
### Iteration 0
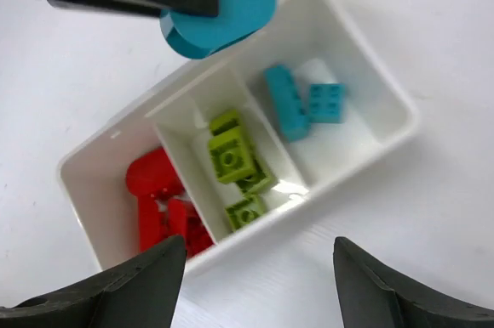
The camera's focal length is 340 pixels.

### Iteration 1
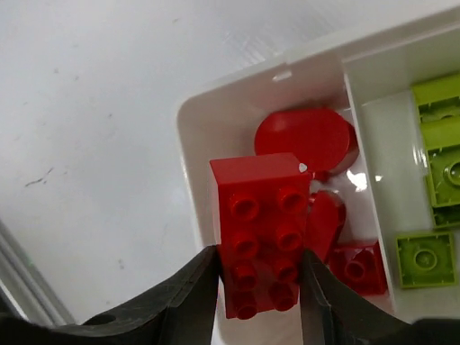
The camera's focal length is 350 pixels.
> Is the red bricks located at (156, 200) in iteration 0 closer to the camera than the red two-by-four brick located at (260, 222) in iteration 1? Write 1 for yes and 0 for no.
0
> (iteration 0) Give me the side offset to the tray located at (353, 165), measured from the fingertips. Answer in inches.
right: 2.4 inches
